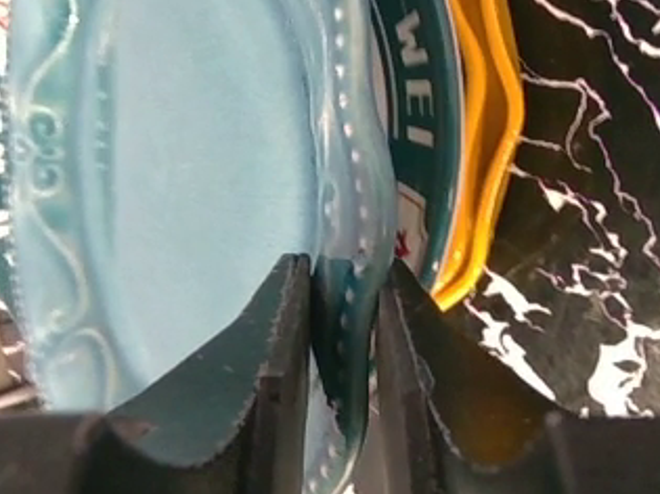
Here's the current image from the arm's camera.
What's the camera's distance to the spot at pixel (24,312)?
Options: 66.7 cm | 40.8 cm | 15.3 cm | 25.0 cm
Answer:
25.0 cm
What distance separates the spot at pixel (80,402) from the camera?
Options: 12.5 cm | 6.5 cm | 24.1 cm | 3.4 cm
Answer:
24.1 cm
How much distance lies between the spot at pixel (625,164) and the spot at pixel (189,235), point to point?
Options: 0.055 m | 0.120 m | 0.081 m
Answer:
0.120 m
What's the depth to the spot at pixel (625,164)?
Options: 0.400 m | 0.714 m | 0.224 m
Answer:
0.224 m
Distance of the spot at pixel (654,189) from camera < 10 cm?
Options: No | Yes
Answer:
No
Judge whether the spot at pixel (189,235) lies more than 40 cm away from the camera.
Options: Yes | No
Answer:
No
